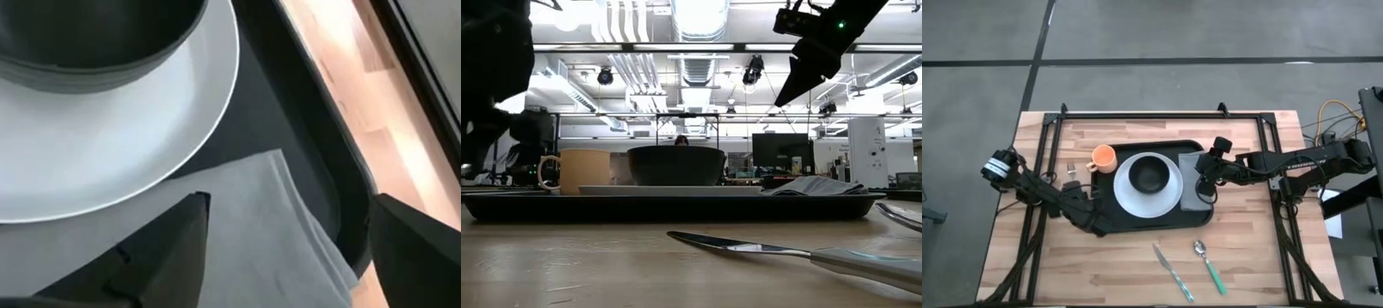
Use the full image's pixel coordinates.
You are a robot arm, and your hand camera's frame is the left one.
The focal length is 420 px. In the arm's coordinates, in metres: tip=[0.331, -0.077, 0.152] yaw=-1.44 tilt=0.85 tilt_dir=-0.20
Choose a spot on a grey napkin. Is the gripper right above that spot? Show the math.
Grey napkin: pixel (254, 247)
Going straight down, the gripper lands at: (181, 282)
Error right in the picture ~ 0.042 m
Error up in the picture ~ 0.021 m
Picture right, in the arm's axes = (cos(yaw), sin(yaw)) = (cos(-1.44), sin(-1.44)) = (0.130, -0.991)
Picture up, in the arm's axes = (-sin(yaw), cos(yaw)) = (0.991, 0.130)
Move = error right * picture right + error up * picture up = 0.042 * (0.130, -0.991) + 0.021 * (0.991, 0.130) = (0.026, -0.039) m
Goal = tip + move = (0.331, -0.077) + (0.026, -0.039) = (0.357, -0.116) m
Length of the move = sqrt(0.026**2 + (-0.039)**2) = 0.047 m
Lined up (within 0.02 m)? 0.047 >= 0.02, so no
